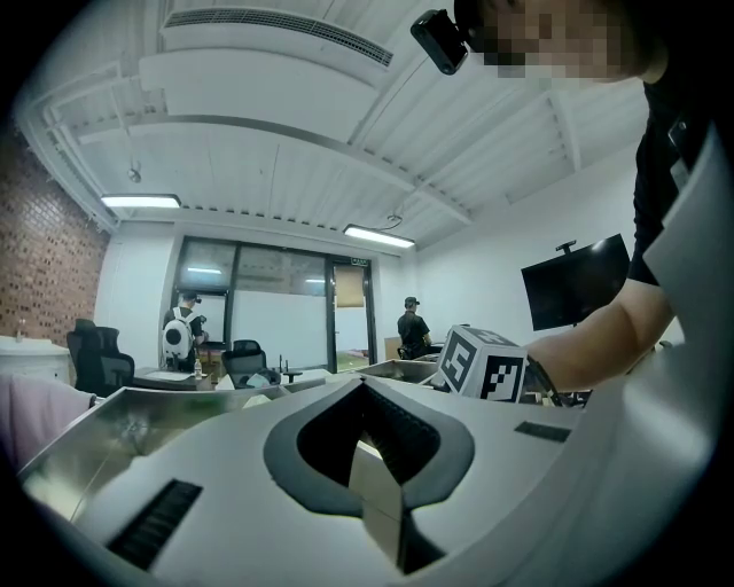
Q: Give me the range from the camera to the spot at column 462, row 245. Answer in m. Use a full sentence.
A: The z-distance from the camera to the spot at column 462, row 245 is 2.792 m.
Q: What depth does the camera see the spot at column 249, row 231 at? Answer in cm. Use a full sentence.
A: The distance from the camera to the spot at column 249, row 231 is 237.8 cm.
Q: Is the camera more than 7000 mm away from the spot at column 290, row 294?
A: no
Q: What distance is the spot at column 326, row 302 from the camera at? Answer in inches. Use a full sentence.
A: Relative to the camera, the spot at column 326, row 302 sits at a depth of 121.4 in.
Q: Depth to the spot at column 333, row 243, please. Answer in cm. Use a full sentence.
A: From the viewpoint of this photo, the spot at column 333, row 243 is 317.1 cm away.
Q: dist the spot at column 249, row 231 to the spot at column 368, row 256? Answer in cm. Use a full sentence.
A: The estimated distance from the spot at column 368, row 256 to the spot at column 249, row 231 is 234.6 cm.
